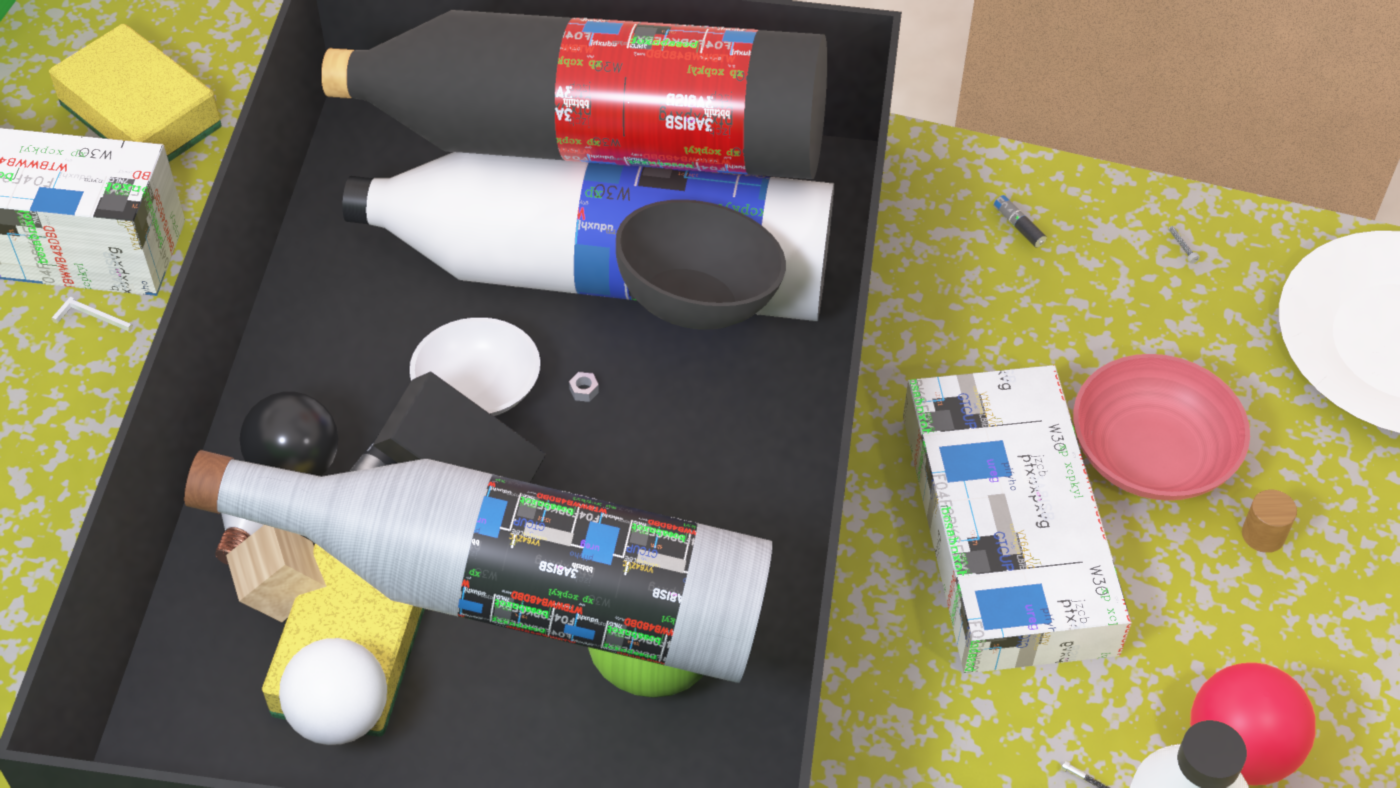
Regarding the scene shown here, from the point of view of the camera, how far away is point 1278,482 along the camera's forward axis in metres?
1.27

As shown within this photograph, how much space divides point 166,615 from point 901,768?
43.4 cm

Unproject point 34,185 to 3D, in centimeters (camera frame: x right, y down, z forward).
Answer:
(-42.1, -13.2, 130.4)

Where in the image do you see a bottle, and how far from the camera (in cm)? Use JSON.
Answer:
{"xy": [599, 91], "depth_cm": 123.5}

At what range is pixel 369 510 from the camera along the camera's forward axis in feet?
3.44

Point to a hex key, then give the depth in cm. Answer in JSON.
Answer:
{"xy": [91, 312], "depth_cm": 133.3}

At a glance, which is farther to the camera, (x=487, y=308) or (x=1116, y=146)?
(x=1116, y=146)

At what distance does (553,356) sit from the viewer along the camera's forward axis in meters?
1.32

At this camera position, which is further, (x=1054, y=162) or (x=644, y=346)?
(x=1054, y=162)

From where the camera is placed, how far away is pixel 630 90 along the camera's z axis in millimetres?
1232

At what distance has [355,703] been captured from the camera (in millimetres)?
1082

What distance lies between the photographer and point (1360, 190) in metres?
2.35

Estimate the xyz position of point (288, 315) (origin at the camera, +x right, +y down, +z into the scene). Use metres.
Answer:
(-0.267, -0.051, 1.335)

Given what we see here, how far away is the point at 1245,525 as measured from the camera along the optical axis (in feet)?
4.05

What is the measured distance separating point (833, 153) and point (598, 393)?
0.855 ft

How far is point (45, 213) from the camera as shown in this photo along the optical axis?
50.88 inches

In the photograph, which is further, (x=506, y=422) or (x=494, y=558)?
(x=506, y=422)

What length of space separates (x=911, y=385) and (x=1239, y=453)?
0.662 ft

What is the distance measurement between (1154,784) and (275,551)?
1.631 feet
